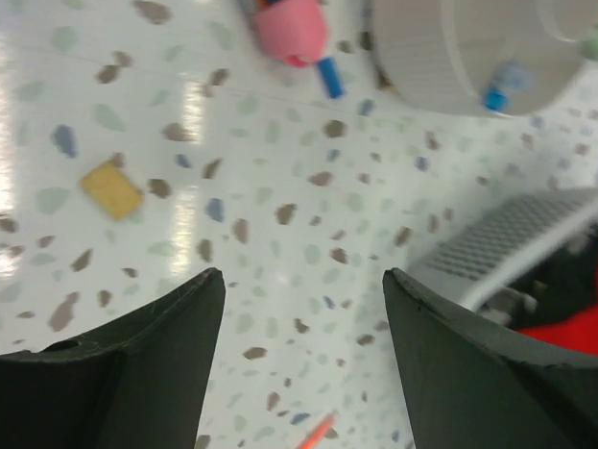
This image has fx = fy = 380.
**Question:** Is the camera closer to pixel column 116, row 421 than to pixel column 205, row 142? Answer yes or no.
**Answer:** Yes

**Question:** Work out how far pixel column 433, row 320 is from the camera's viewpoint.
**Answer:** 9.2 cm

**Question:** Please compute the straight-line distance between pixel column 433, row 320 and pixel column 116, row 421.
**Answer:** 7.2 cm

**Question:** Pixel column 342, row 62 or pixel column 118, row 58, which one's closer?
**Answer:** Pixel column 118, row 58

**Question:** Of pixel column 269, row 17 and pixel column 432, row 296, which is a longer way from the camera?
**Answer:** Pixel column 269, row 17

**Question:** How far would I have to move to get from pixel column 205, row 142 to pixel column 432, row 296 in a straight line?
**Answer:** 20.1 cm

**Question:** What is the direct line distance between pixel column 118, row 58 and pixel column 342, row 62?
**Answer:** 15.5 cm

